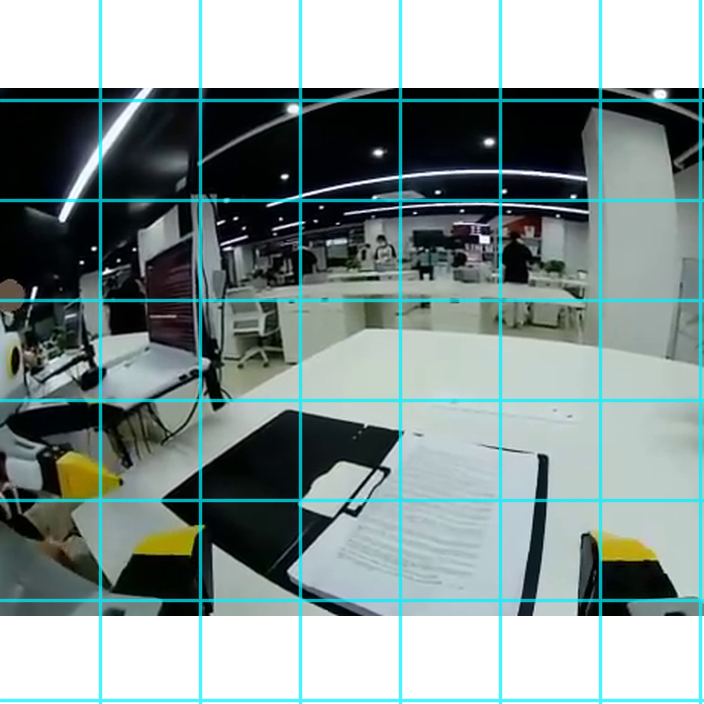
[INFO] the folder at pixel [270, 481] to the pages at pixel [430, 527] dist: 23 centimeters
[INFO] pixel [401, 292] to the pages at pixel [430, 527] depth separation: 234 centimeters
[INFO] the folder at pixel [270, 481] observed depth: 41 centimeters
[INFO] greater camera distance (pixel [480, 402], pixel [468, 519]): Pixel [480, 402]
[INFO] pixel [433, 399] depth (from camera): 61 centimeters
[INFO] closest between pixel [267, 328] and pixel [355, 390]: Pixel [355, 390]
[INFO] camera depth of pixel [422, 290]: 258 centimeters
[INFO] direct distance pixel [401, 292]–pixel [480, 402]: 215 centimeters
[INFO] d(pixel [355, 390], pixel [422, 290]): 206 centimeters
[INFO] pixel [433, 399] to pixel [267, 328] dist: 287 centimeters
